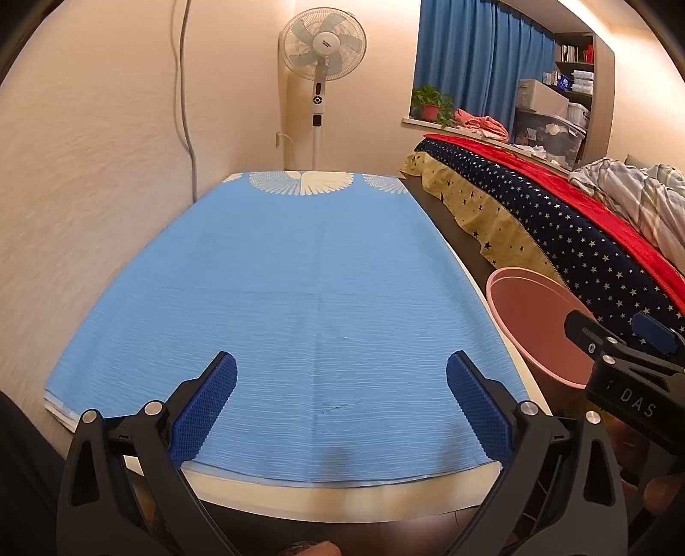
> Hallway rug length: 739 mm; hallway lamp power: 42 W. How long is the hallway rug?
The hallway rug is 739 mm long.
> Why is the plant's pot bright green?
The pot isn't green; it is a reddish colour, and the leaves are green.
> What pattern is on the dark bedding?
The dark bedding has a pattern of small, light-coloured stars.
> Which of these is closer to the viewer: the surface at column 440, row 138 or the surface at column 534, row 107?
The surface at column 440, row 138 is in front.
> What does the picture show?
A room with a cloth-covered table in front of gripper jaws, with a standing fan, a bed, a bin and a curtained window area around it.
